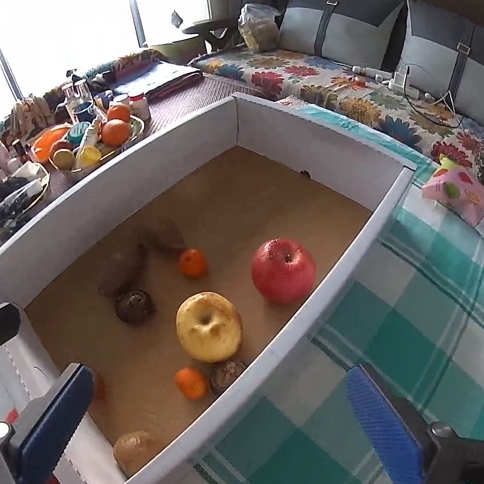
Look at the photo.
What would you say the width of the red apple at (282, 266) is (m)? 0.065 m
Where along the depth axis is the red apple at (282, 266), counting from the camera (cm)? 28.6 cm
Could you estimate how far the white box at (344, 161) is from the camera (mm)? 366 mm
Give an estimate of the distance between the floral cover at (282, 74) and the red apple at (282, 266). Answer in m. 0.986 m
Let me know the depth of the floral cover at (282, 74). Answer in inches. 35.4 in
